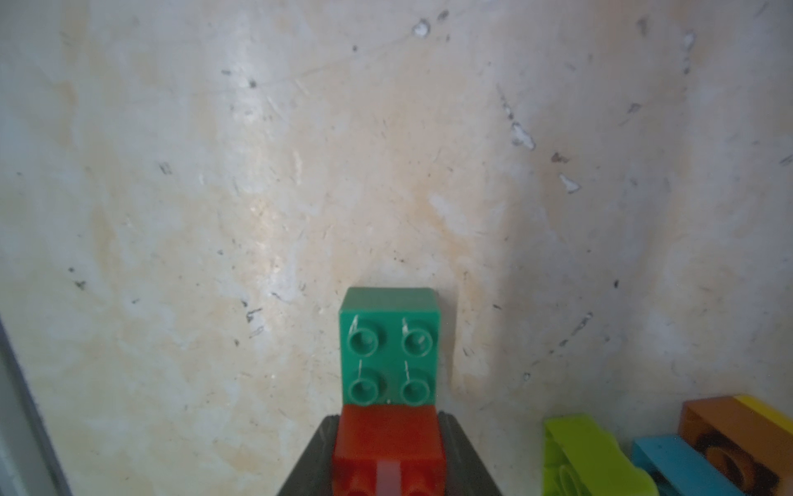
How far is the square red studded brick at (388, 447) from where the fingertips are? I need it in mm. Looks like 20 millimeters.
